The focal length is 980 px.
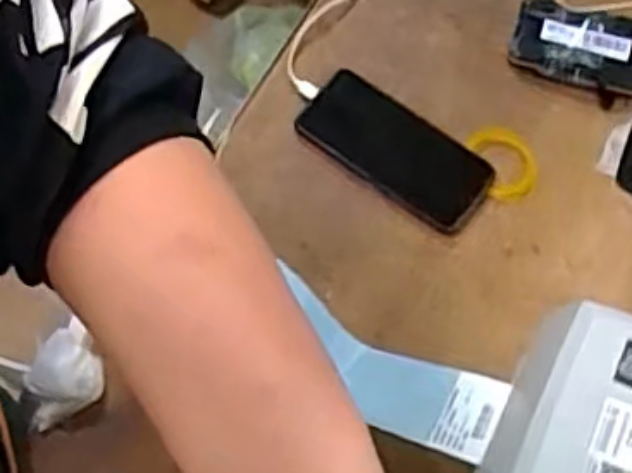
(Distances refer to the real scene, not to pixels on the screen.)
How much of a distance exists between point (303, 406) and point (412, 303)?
0.46 meters

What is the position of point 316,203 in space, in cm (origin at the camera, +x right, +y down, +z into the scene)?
(0.0, -2.7, 80.8)

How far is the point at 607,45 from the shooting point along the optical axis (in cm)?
84.8

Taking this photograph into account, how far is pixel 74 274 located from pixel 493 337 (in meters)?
0.47

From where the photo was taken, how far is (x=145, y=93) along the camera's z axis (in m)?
0.39

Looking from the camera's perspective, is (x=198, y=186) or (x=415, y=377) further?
(x=415, y=377)

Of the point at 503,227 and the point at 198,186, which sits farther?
the point at 503,227

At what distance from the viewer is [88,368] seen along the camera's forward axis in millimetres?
722

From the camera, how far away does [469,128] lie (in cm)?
82.8

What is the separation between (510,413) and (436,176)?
20.7cm

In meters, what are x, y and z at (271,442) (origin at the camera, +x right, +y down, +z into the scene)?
(-0.015, 0.068, 0.323)

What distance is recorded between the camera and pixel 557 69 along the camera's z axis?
855 mm

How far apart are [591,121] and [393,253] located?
213 mm

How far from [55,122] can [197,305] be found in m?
0.09

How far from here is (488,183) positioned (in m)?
0.82

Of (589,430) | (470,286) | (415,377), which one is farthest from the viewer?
(470,286)

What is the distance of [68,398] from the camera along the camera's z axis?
0.72 meters

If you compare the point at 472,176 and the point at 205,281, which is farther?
the point at 472,176

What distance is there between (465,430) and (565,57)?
351mm

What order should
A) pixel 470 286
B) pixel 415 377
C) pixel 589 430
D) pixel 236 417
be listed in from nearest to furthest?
1. pixel 236 417
2. pixel 589 430
3. pixel 415 377
4. pixel 470 286

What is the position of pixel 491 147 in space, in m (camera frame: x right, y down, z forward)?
(0.146, -0.075, 0.824)

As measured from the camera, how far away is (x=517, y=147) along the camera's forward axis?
2.713 feet

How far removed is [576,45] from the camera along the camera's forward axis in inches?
33.55
